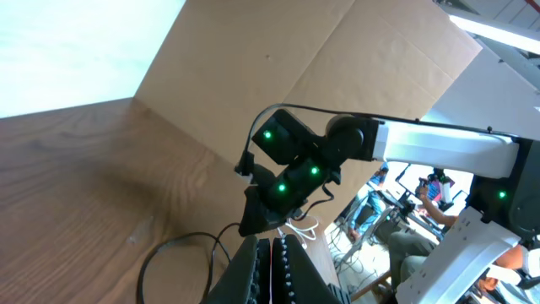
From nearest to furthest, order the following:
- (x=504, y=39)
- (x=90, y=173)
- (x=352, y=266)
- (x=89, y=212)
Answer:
(x=89, y=212), (x=90, y=173), (x=504, y=39), (x=352, y=266)

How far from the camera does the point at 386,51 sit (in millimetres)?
848

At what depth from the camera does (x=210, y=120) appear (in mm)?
926

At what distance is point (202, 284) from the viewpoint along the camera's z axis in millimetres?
451

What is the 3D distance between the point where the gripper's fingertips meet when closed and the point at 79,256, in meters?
0.38

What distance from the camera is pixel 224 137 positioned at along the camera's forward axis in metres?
0.94

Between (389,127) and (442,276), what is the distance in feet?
0.80

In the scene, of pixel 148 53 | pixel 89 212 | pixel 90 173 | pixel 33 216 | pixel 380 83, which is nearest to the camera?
pixel 33 216

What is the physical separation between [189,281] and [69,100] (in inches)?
19.08

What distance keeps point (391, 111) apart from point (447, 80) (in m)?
0.20

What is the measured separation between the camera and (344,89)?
2.903 feet

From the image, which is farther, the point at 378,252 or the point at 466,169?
the point at 378,252

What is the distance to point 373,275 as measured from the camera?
307.2cm

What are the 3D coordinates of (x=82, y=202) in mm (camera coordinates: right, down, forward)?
(-303, 80, 433)

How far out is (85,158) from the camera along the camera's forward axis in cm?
52.1

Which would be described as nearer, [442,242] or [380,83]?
[442,242]

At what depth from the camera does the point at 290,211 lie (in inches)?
16.85

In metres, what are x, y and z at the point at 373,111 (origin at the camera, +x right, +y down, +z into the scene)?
(0.333, -0.136, 0.902)

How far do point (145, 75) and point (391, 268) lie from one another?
209.0cm

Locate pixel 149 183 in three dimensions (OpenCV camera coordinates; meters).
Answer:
(-0.261, 0.067, 0.583)

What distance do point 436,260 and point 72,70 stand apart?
0.75 metres

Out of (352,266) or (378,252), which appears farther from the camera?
(378,252)

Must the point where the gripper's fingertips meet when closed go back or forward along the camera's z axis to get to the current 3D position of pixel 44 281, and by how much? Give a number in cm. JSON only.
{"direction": "forward", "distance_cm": 21.6}

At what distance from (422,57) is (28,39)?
957 mm

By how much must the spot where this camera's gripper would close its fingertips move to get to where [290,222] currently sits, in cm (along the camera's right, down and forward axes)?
(5.9, 18.8, 77.1)

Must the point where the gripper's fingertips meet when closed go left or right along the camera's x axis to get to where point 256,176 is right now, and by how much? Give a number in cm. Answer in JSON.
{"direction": "left", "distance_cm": 2.5}

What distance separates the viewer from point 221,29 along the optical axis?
84.1cm
